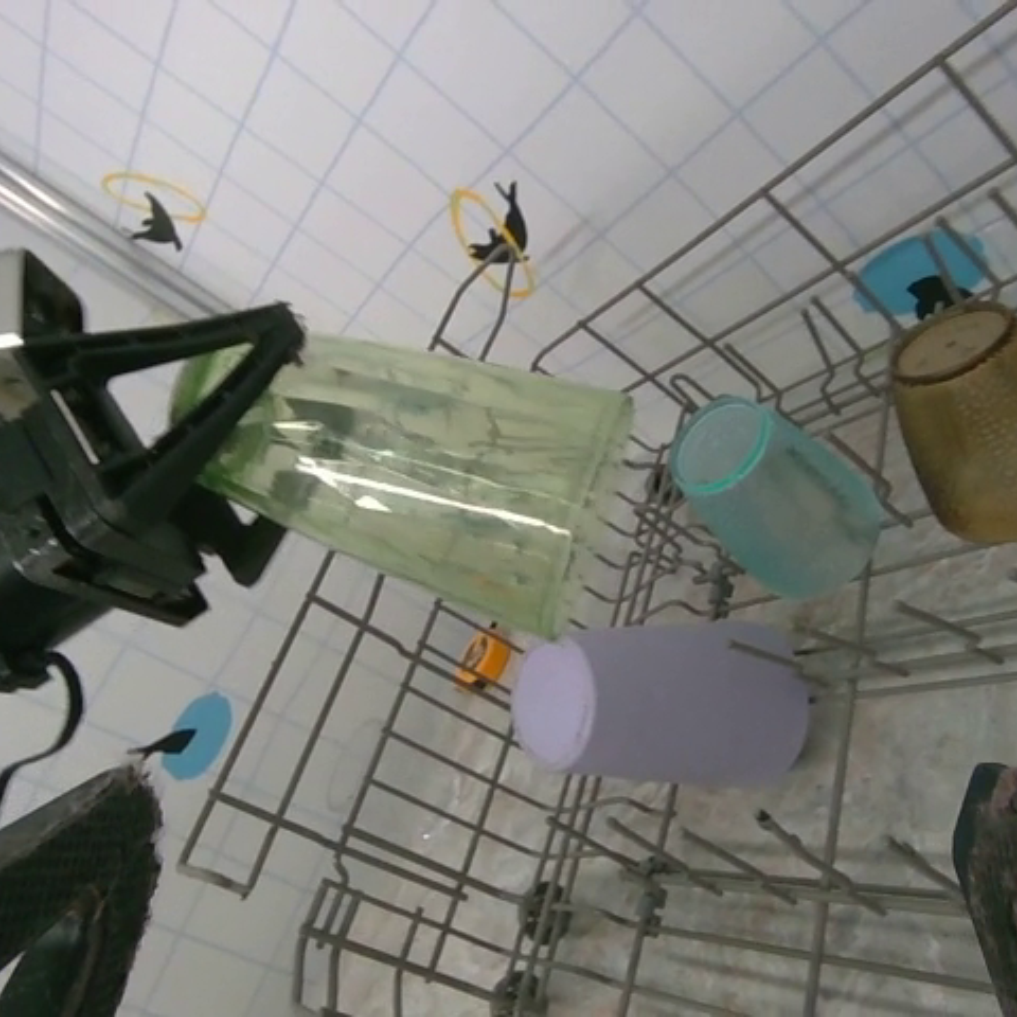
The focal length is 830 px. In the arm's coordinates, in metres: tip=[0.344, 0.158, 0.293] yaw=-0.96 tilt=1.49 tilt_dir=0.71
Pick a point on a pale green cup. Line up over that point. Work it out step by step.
Pale green cup: pixel (412, 477)
Going straight down, the gripper lands: right of the picture
Error right in the picture: about -0.056 m
Error up in the picture: about 0.140 m
Picture right, in the arm's axes = (cos(yaw), sin(yaw)) = (cos(-0.96), sin(-0.96)) = (0.574, -0.819)
Picture up, in the arm's axes = (-sin(yaw), cos(yaw)) = (0.819, 0.574)
Move = error right * picture right + error up * picture up = -0.056 * (0.574, -0.819) + 0.140 * (0.819, 0.574) = (0.083, 0.126) m
Target = tip + move = (0.344, 0.158) + (0.083, 0.126) = (0.427, 0.284) m
Distance to move = sqrt(0.083^2 + 0.126^2) = 0.151 m
Lined up before moving (within 0.02 m)? 0.151 >= 0.02, so no
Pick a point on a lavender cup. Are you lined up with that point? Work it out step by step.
Lavender cup: pixel (666, 704)
Going straight down, the gripper lands: right of the picture
Error right in the picture: about -0.113 m
Error up in the picture: about 0.195 m
Picture right, in the arm's axes = (cos(yaw), sin(yaw)) = (cos(-0.96), sin(-0.96)) = (0.574, -0.819)
Picture up, in the arm's axes = (-sin(yaw), cos(yaw)) = (0.819, 0.574)
Move = error right * picture right + error up * picture up = -0.113 * (0.574, -0.819) + 0.195 * (0.819, 0.574) = (0.095, 0.204) m
Target = tip + move = (0.344, 0.158) + (0.095, 0.204) = (0.439, 0.362) m
Distance to move = sqrt(0.095^2 + 0.204^2) = 0.225 m
Lined up (within 0.02 m)? 0.225 >= 0.02, so no
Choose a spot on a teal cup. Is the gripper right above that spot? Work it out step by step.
Teal cup: pixel (772, 498)
Going straight down, the gripper lands: right of the picture
Error right in the picture: about -0.033 m
Error up in the picture: about 0.266 m
Picture right, in the arm's axes = (cos(yaw), sin(yaw)) = (cos(-0.96), sin(-0.96)) = (0.574, -0.819)
Picture up, in the arm's axes = (-sin(yaw), cos(yaw)) = (0.819, 0.574)
Move = error right * picture right + error up * picture up = -0.033 * (0.574, -0.819) + 0.266 * (0.819, 0.574) = (0.199, 0.180) m
Target = tip + move = (0.344, 0.158) + (0.199, 0.180) = (0.543, 0.338) m
Distance to move = sqrt(0.199^2 + 0.180^2) = 0.268 m
Lined up (within 0.02 m)? 0.268 >= 0.02, so no
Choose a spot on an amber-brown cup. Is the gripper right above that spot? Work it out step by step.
Amber-brown cup: pixel (994, 424)
Going straight down, the gripper lands: right of the picture
Error right in the picture: about 0.057 m (measured in the arm's xy plane; from this camera angle, the point appears left of the landing spot)
Error up in the picture: about 0.220 m
Picture right, in the arm's axes = (cos(yaw), sin(yaw)) = (cos(-0.96), sin(-0.96)) = (0.574, -0.819)
Picture up, in the arm's axes = (-sin(yaw), cos(yaw)) = (0.819, 0.574)
Move = error right * picture right + error up * picture up = 0.057 * (0.574, -0.819) + 0.220 * (0.819, 0.574) = (0.213, 0.080) m
Target = tip + move = (0.344, 0.158) + (0.213, 0.080) = (0.557, 0.238) m
Distance to move = sqrt(0.213^2 + 0.080^2) = 0.228 m
Lined up (within 0.02 m)? 0.228 >= 0.02, so no
